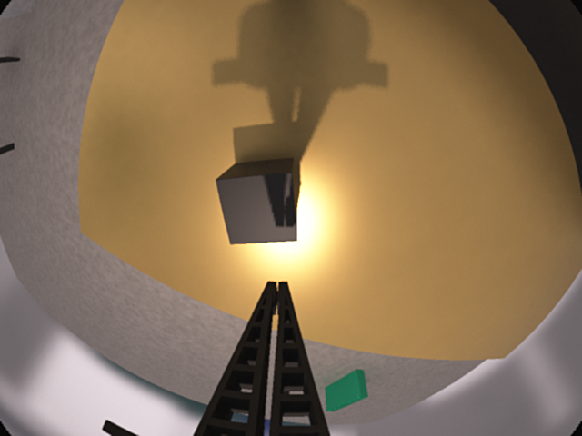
### With a tolerance of 0.02 m, is the gripper pointed at the block? (Y/N)
N

### Tell me the sideways offset of pixel (219,278) relative to the end effector. (Unit: meters) Positive means right.
-0.083

### How far must the jaws travel forward to reach the level of the block? (Unit: meters)
0.042

### Forward gap along the tool axis between gripper tips and pixel (368,294)? (Unit: meters)
0.103

### Please say distance from gripper finger tip until pixel (330,7). (Unit: meters)
0.232

### Should the jaws be shifted right to match up with pixel (368,294)? (Y/N)
Y

